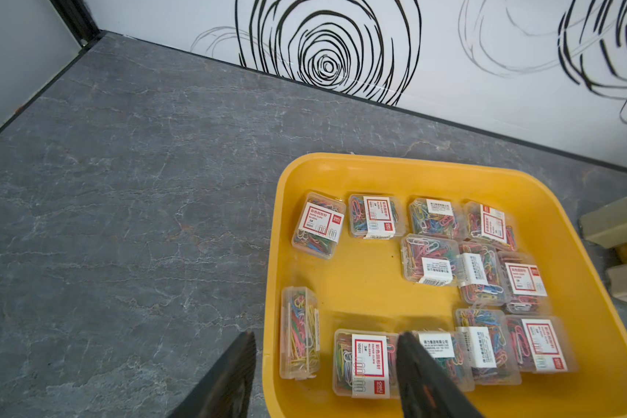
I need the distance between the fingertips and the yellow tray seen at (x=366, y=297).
8.0 inches
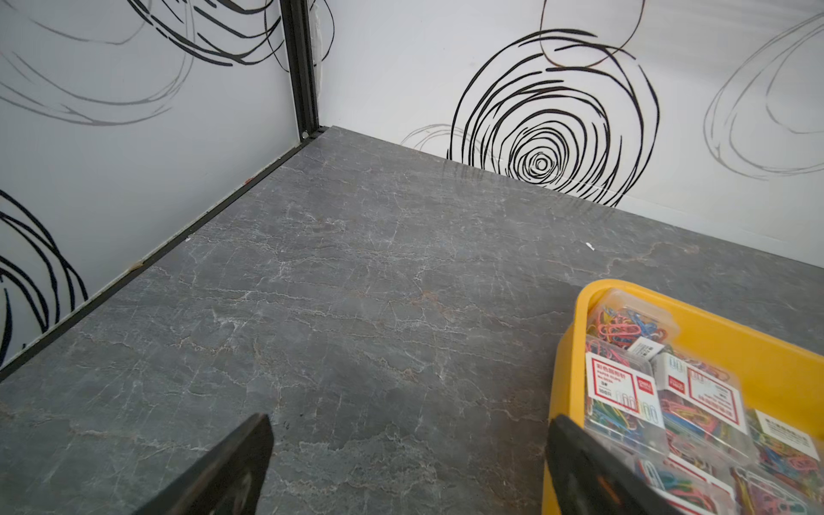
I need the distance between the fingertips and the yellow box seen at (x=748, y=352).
11.9 inches
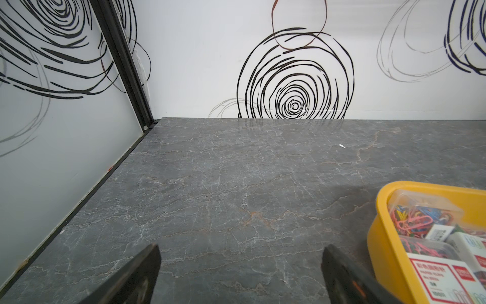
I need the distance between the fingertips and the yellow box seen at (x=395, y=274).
5.6 inches
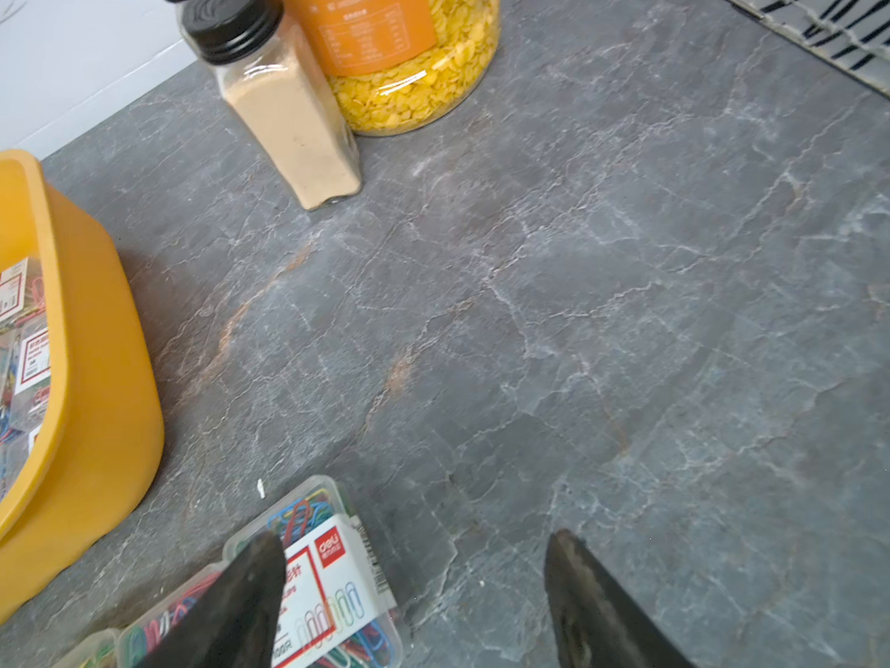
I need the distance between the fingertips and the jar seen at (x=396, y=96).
8.7 inches
